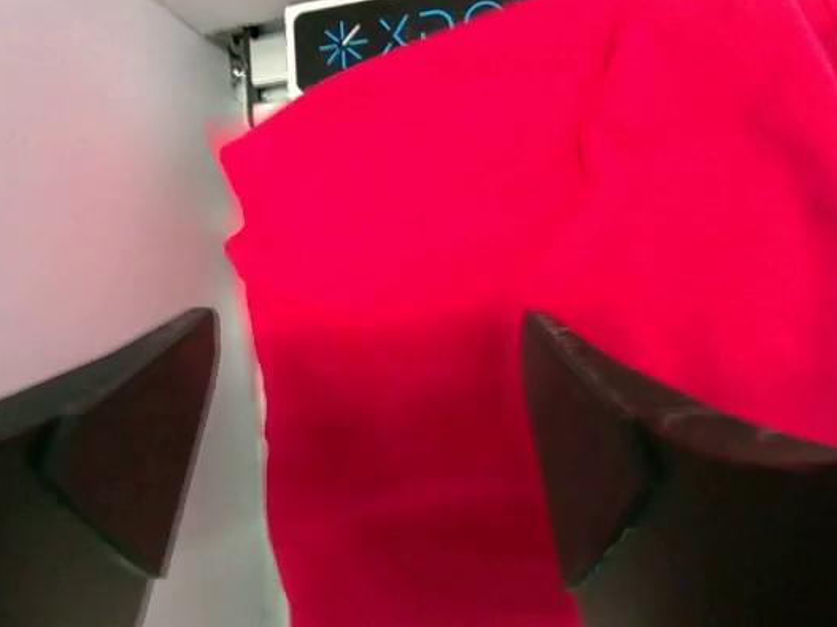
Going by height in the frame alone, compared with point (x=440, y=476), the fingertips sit higher.
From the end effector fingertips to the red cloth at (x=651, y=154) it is 124 mm.
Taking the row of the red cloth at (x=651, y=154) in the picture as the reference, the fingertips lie below it.
